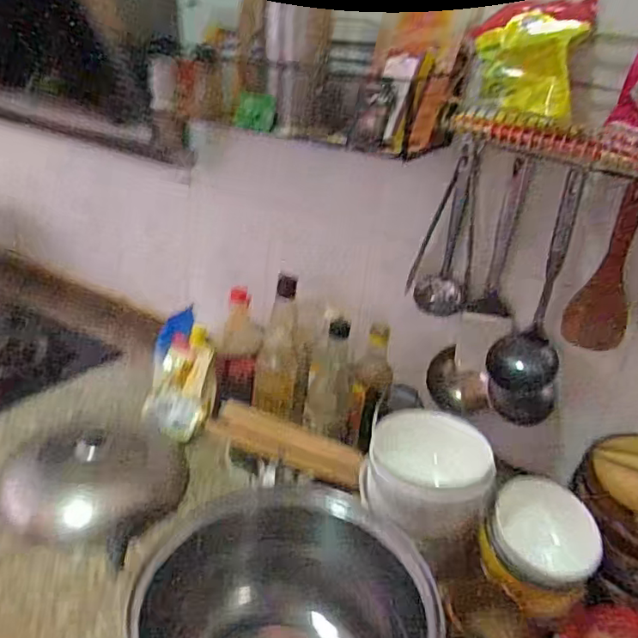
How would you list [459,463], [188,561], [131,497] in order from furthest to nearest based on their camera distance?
[131,497], [459,463], [188,561]

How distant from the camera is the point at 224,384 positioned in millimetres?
1076

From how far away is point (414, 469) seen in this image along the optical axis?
0.790 m

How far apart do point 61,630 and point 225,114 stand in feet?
2.434

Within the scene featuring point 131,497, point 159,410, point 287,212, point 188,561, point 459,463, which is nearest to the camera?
point 188,561

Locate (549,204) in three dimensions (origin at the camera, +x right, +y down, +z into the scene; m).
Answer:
(0.327, -0.162, 0.811)

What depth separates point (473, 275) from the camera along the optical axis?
0.883 m

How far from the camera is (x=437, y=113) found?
788 millimetres

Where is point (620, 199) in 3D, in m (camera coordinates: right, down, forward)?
(0.383, -0.152, 0.728)

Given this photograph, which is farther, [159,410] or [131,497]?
[159,410]

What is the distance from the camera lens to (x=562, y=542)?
0.711 meters

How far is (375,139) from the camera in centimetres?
79.0

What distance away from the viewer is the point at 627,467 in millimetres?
744

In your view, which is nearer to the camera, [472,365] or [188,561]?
[188,561]

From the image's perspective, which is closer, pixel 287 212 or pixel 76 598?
pixel 76 598

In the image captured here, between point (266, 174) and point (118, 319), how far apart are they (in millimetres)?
533

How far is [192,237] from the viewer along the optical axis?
1290 mm

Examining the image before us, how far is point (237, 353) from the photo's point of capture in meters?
1.070

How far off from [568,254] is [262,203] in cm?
61.3

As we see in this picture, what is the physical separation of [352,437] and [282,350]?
0.626 ft

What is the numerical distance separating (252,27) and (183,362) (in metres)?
0.558

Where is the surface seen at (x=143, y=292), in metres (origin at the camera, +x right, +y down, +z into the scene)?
(-0.421, -0.064, 1.377)

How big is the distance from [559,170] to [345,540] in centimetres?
56.2
